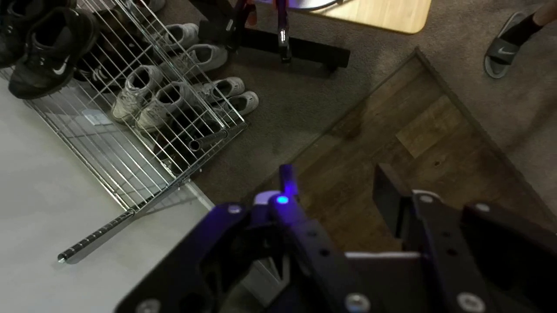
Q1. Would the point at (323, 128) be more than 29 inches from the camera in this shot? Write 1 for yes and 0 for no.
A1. 1

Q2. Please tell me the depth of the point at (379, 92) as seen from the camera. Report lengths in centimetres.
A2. 140.7

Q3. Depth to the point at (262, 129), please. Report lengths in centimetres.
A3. 146.4

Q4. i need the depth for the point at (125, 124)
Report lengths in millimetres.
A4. 1296

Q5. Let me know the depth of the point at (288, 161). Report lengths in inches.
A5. 58.1

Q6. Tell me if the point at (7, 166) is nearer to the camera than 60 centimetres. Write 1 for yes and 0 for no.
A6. 0

